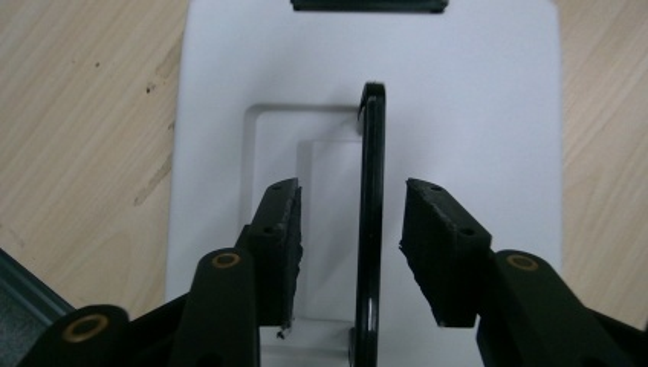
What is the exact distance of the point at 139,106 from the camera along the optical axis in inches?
7.19

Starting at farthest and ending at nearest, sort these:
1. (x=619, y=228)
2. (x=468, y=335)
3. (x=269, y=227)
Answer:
(x=619, y=228), (x=468, y=335), (x=269, y=227)

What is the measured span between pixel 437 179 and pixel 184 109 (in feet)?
0.392

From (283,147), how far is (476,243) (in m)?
0.101

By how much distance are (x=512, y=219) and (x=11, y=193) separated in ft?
0.856

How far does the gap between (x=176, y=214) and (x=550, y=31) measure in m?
0.188

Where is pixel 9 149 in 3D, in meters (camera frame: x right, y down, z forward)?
(-0.177, -0.020, 0.186)

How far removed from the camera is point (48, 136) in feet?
0.606

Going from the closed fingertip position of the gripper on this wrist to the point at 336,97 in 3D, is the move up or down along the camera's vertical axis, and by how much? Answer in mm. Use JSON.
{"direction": "up", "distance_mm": 46}

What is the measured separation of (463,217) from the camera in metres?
0.080

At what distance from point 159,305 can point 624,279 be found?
0.790 ft

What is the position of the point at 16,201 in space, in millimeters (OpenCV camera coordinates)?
(-172, 10, 184)

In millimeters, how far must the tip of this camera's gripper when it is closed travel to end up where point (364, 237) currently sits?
14

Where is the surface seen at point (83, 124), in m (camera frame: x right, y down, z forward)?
(-0.135, -0.033, 0.184)

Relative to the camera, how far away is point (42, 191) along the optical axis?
7.21 inches

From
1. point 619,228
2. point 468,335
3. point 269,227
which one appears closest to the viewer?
point 269,227

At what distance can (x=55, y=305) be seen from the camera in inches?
7.05

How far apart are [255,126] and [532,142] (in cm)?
12.4

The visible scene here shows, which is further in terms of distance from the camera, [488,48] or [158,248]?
[158,248]

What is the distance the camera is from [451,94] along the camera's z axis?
14.7 centimetres

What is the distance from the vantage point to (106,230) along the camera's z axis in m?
0.180

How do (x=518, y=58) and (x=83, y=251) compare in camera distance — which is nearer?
(x=518, y=58)

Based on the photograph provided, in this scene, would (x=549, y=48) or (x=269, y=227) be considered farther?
(x=549, y=48)

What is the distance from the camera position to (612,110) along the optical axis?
6.72 inches

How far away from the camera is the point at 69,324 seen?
56mm

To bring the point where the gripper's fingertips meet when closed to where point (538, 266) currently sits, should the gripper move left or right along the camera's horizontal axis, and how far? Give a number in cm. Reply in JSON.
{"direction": "right", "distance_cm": 3.5}

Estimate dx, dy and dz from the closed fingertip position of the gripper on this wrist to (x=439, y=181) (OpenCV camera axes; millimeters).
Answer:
(41, -9, 32)
